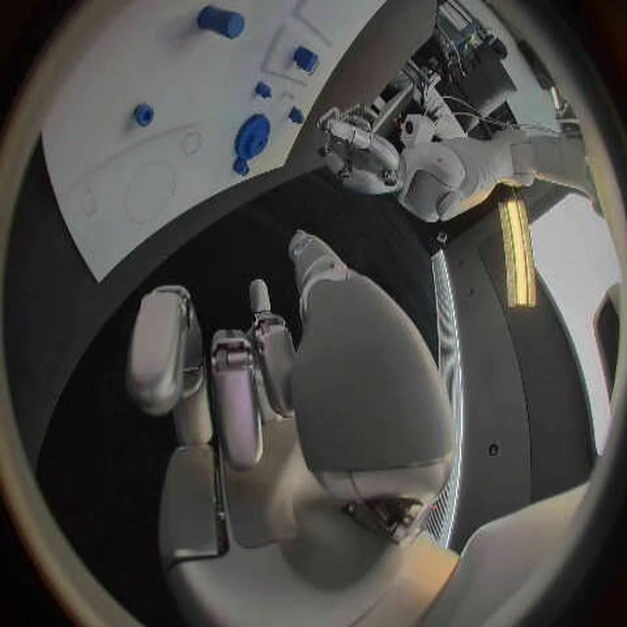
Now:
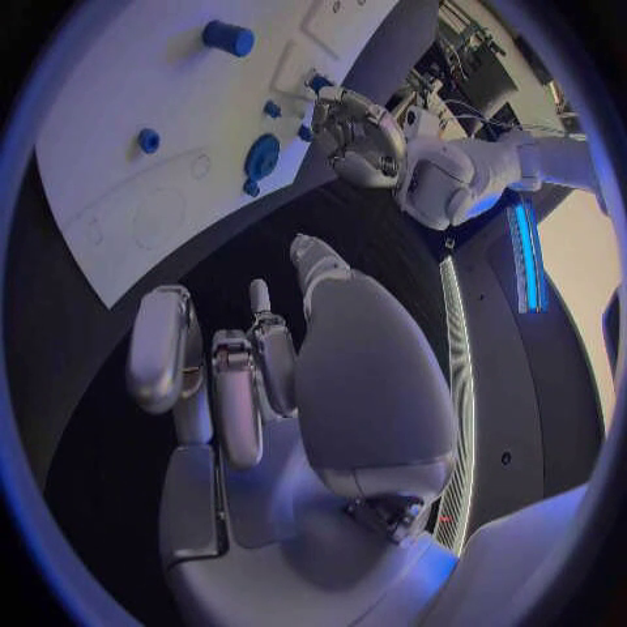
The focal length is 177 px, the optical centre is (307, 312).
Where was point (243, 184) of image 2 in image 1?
[233, 163]
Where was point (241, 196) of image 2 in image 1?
[230, 174]
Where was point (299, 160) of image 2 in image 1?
[290, 143]
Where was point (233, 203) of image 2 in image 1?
[222, 181]
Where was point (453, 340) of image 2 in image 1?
[443, 334]
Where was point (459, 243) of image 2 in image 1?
[450, 238]
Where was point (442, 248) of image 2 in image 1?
[434, 242]
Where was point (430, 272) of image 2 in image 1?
[421, 264]
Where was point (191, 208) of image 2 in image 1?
[181, 183]
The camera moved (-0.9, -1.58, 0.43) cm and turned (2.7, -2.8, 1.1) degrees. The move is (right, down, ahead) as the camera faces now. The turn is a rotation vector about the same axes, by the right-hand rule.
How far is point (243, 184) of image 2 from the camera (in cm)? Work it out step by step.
In image 1: (233, 163)
Lens distortion: too large to triangulate
Estimated depth ≈ 23.3 cm
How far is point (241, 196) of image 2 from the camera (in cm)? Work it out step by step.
In image 1: (230, 174)
Lens distortion: too large to triangulate
Estimated depth ≈ 24.7 cm
